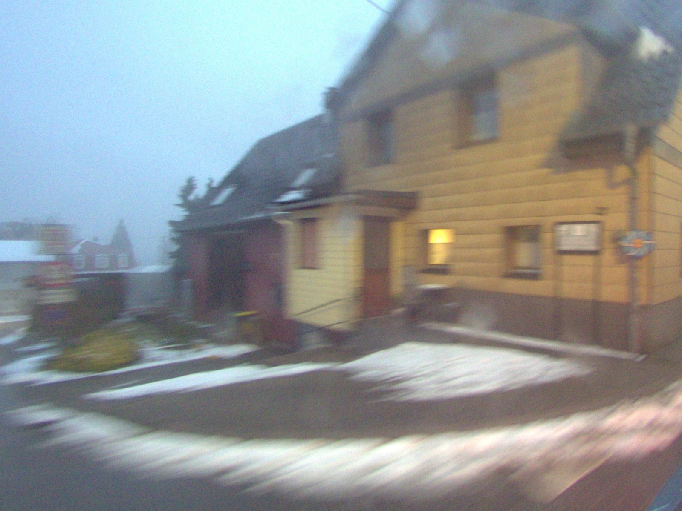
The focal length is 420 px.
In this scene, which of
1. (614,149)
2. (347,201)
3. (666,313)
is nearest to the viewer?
(666,313)

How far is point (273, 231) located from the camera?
13.9 m

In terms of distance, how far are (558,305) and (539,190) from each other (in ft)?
6.20

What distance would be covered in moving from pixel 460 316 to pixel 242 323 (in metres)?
8.08

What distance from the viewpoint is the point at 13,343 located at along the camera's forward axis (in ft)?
30.8

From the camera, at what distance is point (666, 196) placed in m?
6.10

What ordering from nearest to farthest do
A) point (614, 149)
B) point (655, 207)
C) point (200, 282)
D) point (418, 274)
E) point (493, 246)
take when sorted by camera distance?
point (655, 207) < point (614, 149) < point (493, 246) < point (418, 274) < point (200, 282)

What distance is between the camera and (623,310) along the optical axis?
6119 mm

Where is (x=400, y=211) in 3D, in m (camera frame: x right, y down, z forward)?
(1.33, -0.95, 9.49)

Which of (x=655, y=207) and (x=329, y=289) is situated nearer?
(x=655, y=207)

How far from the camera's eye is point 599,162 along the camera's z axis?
20.7 feet

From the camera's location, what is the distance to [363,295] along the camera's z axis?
8713 millimetres

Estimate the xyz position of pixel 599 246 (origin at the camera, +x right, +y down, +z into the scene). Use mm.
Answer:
(3943, -133, 6302)

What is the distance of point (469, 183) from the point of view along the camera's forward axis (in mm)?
8128

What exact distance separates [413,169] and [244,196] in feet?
30.0

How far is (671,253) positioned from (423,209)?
4362 millimetres

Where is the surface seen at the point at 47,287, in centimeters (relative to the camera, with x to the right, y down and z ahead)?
(-653, 68, 974)

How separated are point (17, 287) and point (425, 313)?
29.1 feet

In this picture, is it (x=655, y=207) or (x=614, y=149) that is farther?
(x=614, y=149)

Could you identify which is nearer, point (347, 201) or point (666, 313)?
point (666, 313)

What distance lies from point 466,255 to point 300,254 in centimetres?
393

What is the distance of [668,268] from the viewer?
6254mm

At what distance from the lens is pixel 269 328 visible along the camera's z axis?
46.6 feet
